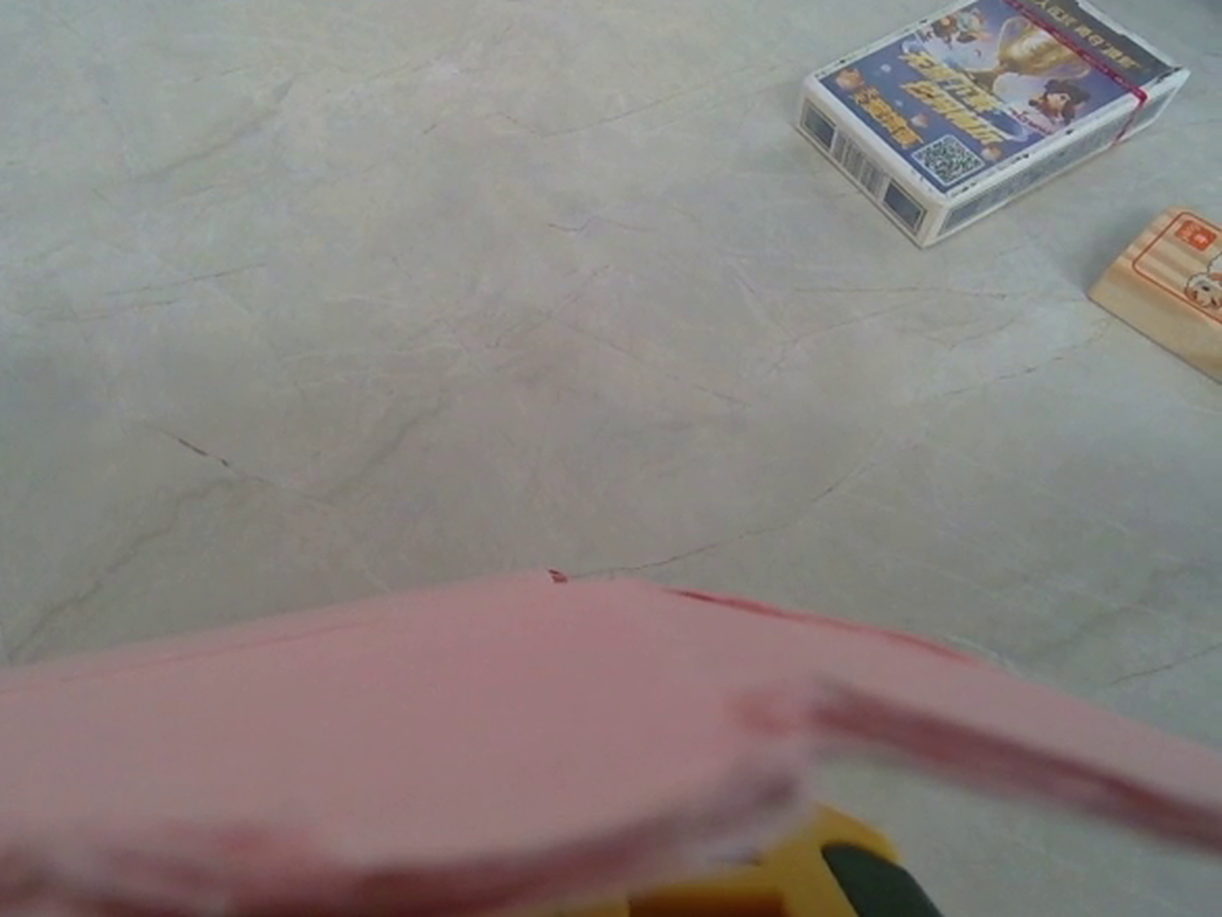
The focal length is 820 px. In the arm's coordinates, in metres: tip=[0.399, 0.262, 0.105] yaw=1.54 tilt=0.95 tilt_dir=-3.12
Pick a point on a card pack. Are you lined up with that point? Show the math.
Card pack: pixel (988, 96)
Spot straight below the gripper: (590, 819)
Offset right in the picture ≈ 0.118 m
Offset up in the picture ≈ 0.182 m
Picture right, in the arm's axes = (cos(yaw), sin(yaw)) = (cos(1.54), sin(1.54)) = (0.031, 1.000)
Picture up, in the arm's axes = (-sin(yaw), cos(yaw)) = (-1.000, 0.031)
Move = offset right · picture right + offset up · picture up = 0.118 · (0.031, 1.000) + 0.182 · (-1.000, 0.031) = (-0.178, 0.124) m
New position = tip + move = (0.399, 0.262) + (-0.178, 0.124) = (0.221, 0.386) m
Length of the move = √((-0.178)² + 0.124²) = 0.217 m
Lined up (within 0.02 m)? 0.217 ≥ 0.02, so no
